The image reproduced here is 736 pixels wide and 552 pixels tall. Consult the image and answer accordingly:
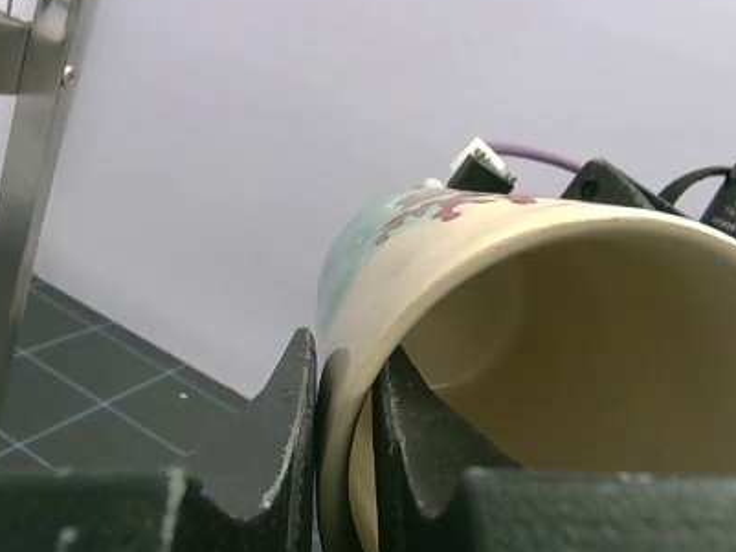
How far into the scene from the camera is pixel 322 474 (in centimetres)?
11.3

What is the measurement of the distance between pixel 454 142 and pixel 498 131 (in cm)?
4.6

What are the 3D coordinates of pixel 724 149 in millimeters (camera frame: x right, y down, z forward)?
(327, -116, 660)

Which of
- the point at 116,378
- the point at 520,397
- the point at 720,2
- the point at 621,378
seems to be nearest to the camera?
the point at 621,378

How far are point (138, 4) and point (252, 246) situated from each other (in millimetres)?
312

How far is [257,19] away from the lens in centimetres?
78.4

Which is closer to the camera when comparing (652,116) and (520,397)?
(520,397)

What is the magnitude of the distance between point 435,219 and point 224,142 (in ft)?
2.361

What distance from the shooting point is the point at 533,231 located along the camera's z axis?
11.0 cm

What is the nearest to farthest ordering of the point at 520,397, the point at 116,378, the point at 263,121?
the point at 520,397
the point at 116,378
the point at 263,121

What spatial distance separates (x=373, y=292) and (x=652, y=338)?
0.231 feet

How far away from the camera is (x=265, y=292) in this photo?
84.0 centimetres

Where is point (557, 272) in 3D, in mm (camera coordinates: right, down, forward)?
(49, -1, 188)

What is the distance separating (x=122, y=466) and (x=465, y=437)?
59.2cm

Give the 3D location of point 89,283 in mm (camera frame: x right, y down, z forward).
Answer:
(-356, 9, 914)

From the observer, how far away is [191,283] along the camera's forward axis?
0.871m

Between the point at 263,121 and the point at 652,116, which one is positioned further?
the point at 263,121

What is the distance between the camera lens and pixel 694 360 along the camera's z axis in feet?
0.491

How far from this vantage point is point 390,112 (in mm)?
755

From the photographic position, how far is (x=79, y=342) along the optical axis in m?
0.784

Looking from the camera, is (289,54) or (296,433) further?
(289,54)

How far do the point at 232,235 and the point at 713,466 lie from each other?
28.96 inches

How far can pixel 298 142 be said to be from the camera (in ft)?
2.603
